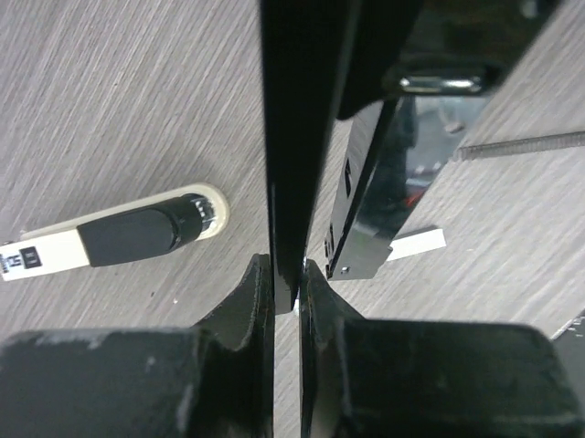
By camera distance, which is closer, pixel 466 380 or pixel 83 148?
pixel 466 380

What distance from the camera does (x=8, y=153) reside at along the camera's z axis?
0.25 m

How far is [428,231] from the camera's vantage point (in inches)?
8.96

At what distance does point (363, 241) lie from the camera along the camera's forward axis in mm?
114

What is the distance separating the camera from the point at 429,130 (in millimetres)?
67

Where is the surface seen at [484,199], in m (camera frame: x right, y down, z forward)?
(0.118, -0.013, 0.220)

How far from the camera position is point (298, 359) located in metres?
0.26

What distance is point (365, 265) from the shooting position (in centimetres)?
13.4

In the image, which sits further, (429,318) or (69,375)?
(429,318)

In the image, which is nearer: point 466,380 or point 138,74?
point 466,380

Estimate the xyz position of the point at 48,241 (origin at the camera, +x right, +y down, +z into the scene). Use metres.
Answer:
(-0.144, 0.012, 0.209)

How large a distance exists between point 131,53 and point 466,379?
0.26m

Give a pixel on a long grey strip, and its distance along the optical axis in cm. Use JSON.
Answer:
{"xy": [521, 145], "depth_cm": 21.1}

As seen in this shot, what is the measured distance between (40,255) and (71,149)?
0.07 meters

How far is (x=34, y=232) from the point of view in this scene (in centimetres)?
24.7

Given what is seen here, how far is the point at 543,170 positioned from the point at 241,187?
185 millimetres

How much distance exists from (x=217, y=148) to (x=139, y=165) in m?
0.06

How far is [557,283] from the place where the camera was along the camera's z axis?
0.740 ft
